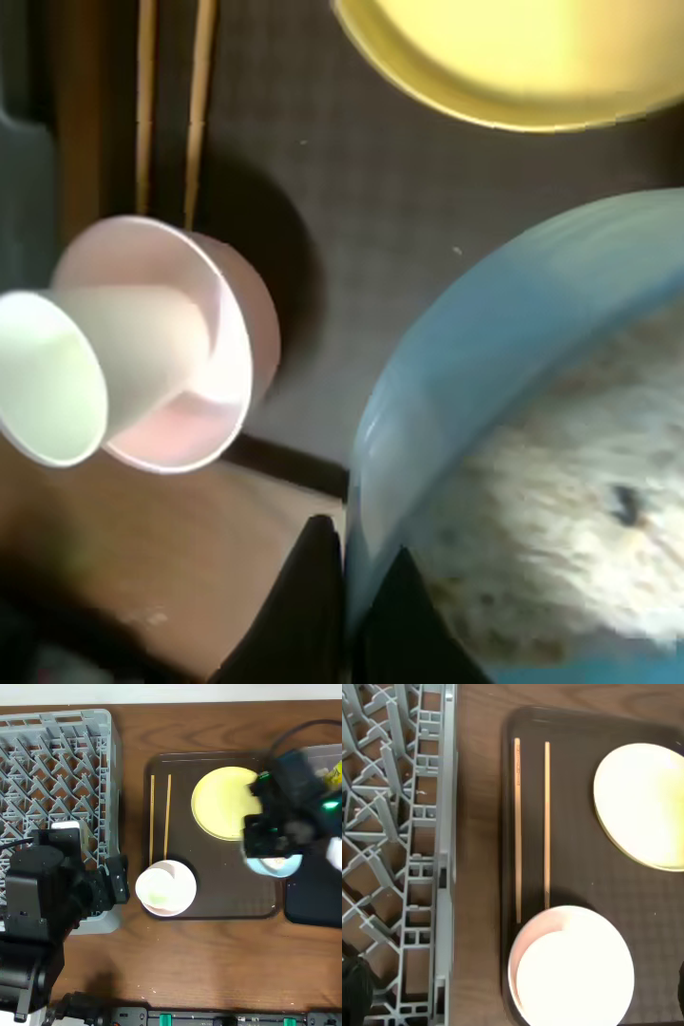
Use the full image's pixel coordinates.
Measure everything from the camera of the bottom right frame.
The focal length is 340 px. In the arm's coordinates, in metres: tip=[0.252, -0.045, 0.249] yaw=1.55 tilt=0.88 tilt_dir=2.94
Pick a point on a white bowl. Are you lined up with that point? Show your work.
White bowl: at (572, 975)
Where the gripper would land if lowered vertically: (462, 993)
Offset right in the image ≈ 0.109 m
Offset up in the image ≈ 0.018 m
Image right, in the arm's axes = (cos(yaw), sin(yaw)) = (cos(1.55), sin(1.55)) = (0.021, 1.000)
Image up, in the arm's axes = (-sin(yaw), cos(yaw)) = (-1.000, 0.021)
Move = offset right × image right + offset up × image up = 0.109 × (0.021, 1.000) + 0.018 × (-1.000, 0.021) = (-0.016, 0.109) m
Target = tip + move = (0.252, -0.045) + (-0.016, 0.109) = (0.236, 0.064) m
Distance to move = √((-0.016)² + 0.109²) = 0.110 m
Lined up (within 0.02 m)? 0.110 ≥ 0.02, so no
